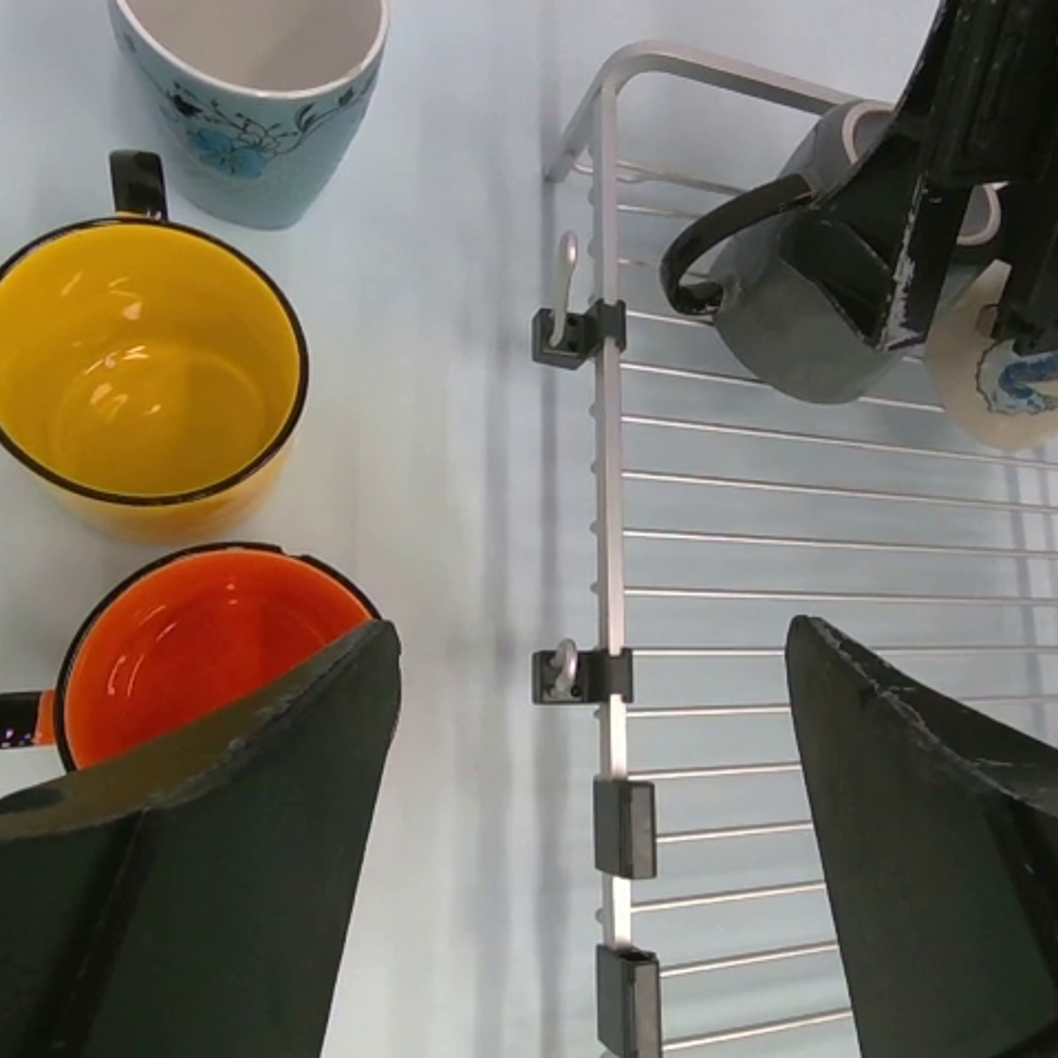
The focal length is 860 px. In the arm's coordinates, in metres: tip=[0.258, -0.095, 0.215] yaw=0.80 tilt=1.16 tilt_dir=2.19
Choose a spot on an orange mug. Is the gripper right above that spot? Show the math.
Orange mug: pixel (197, 651)
Spot straight below the gripper: (399, 698)
Offset right in the image ~ -0.073 m
Offset up in the image ~ 0.014 m
Image right, in the arm's axes = (cos(yaw), sin(yaw)) = (cos(0.80), sin(0.80)) = (0.697, 0.717)
Image up, in the arm's axes = (-sin(yaw), cos(yaw)) = (-0.717, 0.697)
Move = offset right * image right + offset up * image up = -0.073 * (0.697, 0.717) + 0.014 * (-0.717, 0.697) = (-0.061, -0.043) m
Target = tip + move = (0.258, -0.095) + (-0.061, -0.043) = (0.197, -0.138) m
Length of the move = sqrt((-0.061)**2 + (-0.043)**2) = 0.075 m
Lined up (within 0.02 m)? 0.075 >= 0.02, so no
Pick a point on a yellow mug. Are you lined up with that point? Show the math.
Yellow mug: pixel (135, 364)
Spot straight below the gripper: (399, 698)
Offset right in the image ~ -0.104 m
Offset up in the image ~ 0.117 m
Image right, in the arm's axes = (cos(yaw), sin(yaw)) = (cos(0.80), sin(0.80)) = (0.697, 0.717)
Image up, in the arm's axes = (-sin(yaw), cos(yaw)) = (-0.717, 0.697)
Move = offset right * image right + offset up * image up = -0.104 * (0.697, 0.717) + 0.117 * (-0.717, 0.697) = (-0.156, 0.007) m
Target = tip + move = (0.258, -0.095) + (-0.156, 0.007) = (0.102, -0.088) m
Length of the move = sqrt((-0.156)**2 + 0.007**2) = 0.156 m
Lined up (within 0.02 m)? 0.156 >= 0.02, so no
